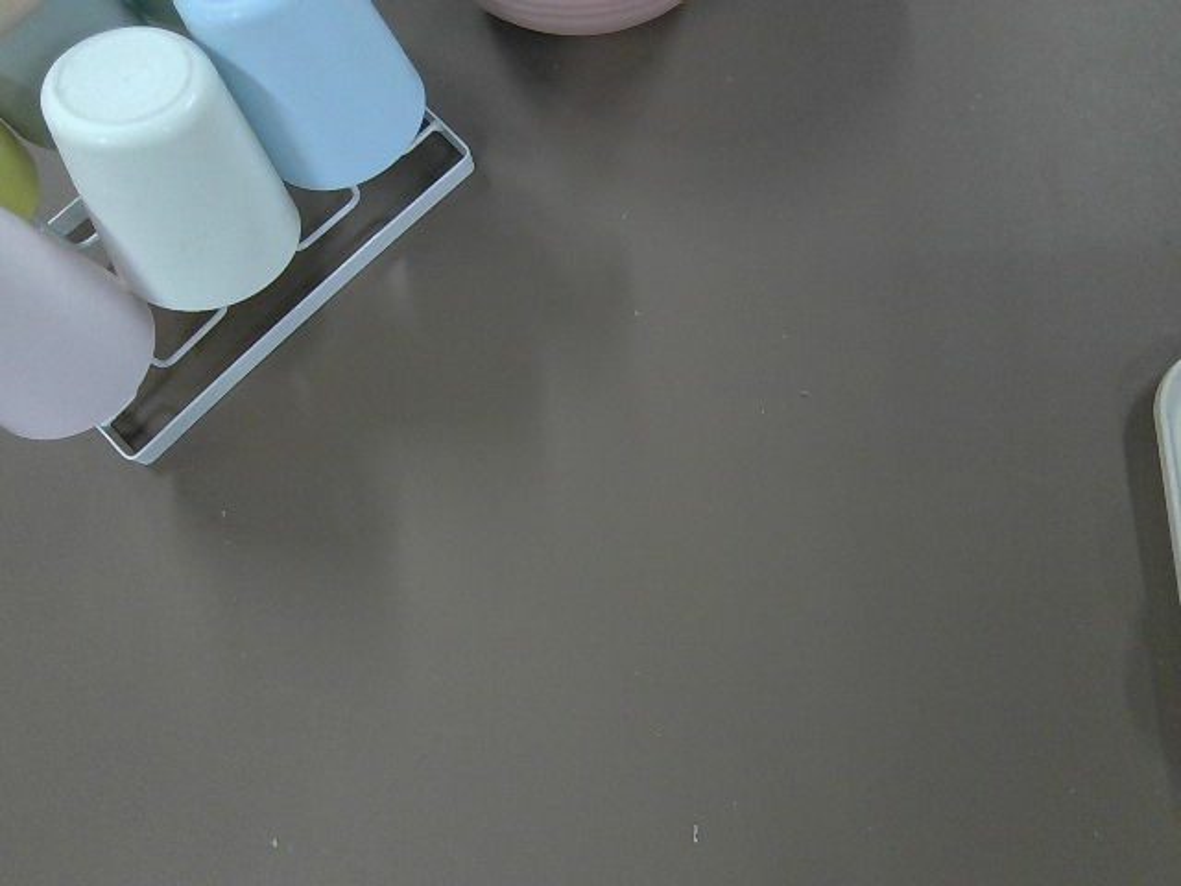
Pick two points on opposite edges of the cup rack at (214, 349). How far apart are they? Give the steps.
Actual size ≈ 23.1 cm
Opposite edges: (100, 433), (441, 122)
Size in pixels = sqrt((441 - 100)^2 + (433 - 122)^2) = 462 px
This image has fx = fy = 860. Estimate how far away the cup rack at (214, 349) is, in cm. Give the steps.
Depth = focal length * actual size / size in pixels = 860 * 23.1 / 462 = 43.0 cm
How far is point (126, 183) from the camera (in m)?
0.29
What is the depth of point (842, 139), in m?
0.44
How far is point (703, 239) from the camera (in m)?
0.43
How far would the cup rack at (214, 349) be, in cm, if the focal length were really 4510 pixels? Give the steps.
Depth = focal length * actual size / size in pixels = 4510 * 23.1 / 462 = 225.5 cm
